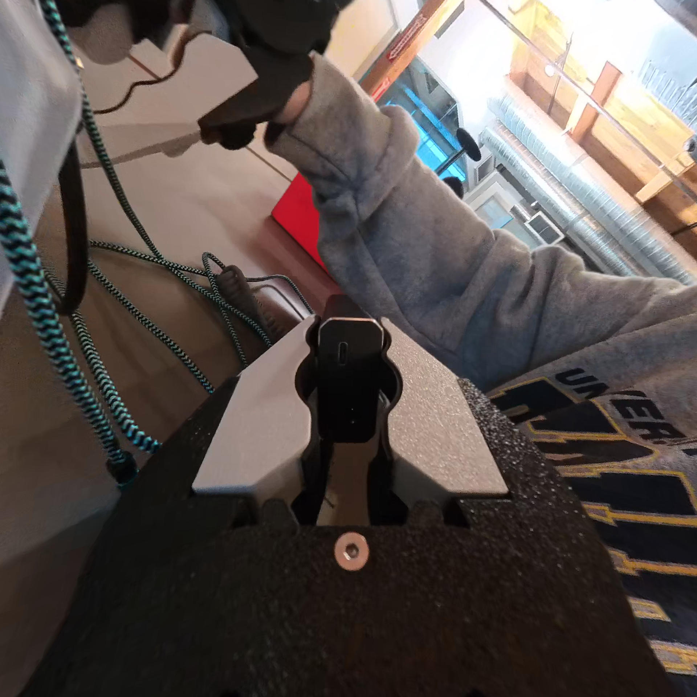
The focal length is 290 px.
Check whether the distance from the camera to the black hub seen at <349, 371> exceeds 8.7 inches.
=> No.
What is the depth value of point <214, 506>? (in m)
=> 0.060 metres.
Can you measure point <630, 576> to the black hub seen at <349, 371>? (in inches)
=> 7.6 inches.
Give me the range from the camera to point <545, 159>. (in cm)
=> 408.5 centimetres.
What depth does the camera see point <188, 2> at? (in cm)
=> 15.0 centimetres.
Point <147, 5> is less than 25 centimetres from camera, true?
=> Yes.
